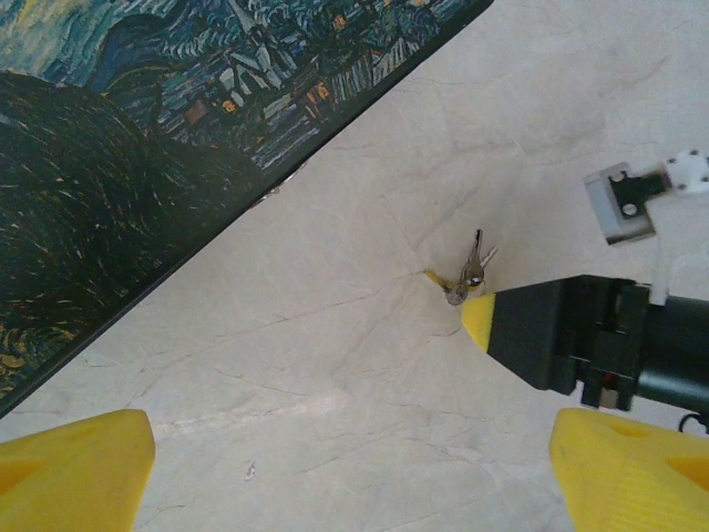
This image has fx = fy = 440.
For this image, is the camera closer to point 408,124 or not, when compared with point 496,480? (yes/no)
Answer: Yes.
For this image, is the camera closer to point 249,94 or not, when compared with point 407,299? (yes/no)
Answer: Yes.
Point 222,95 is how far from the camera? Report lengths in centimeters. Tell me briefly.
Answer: Point 222,95 sits 13.0 centimeters from the camera.
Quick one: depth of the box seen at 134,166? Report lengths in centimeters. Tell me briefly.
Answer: The camera is separated from the box seen at 134,166 by 12.2 centimeters.
